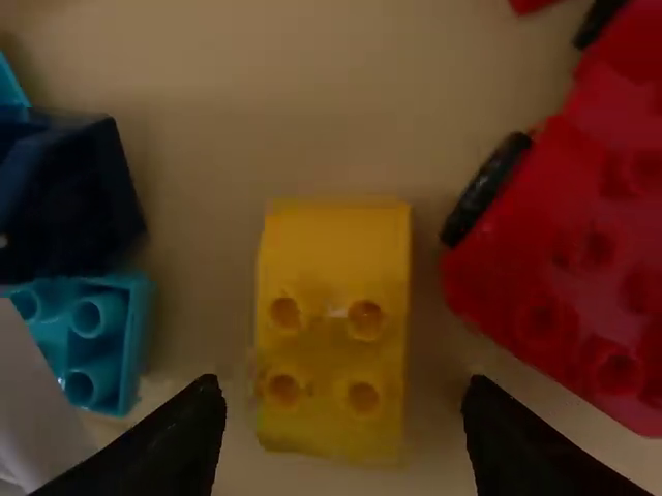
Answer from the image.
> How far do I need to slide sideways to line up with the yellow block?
left by 0.2 centimetres
